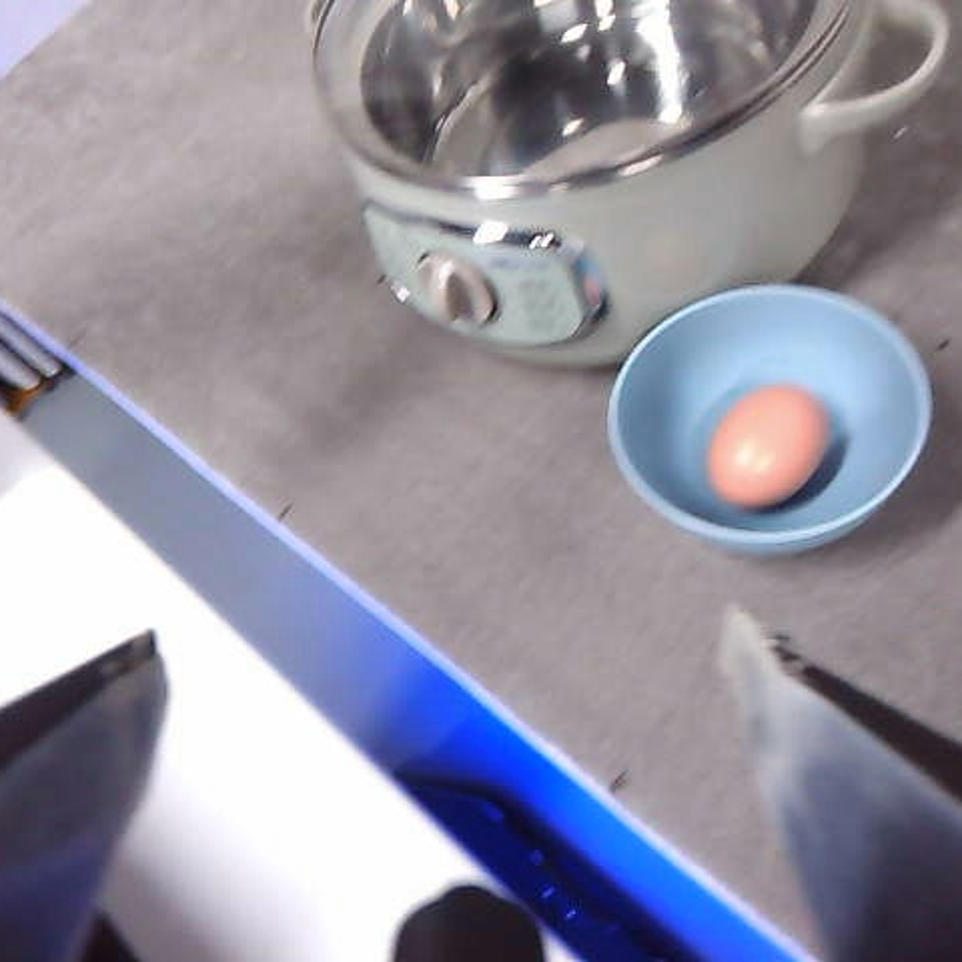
gap between jaw tips and the egg at [770, 443]? Use a full sentence.
The gap from the gripper tips to the egg at [770, 443] is around 27.2 cm.

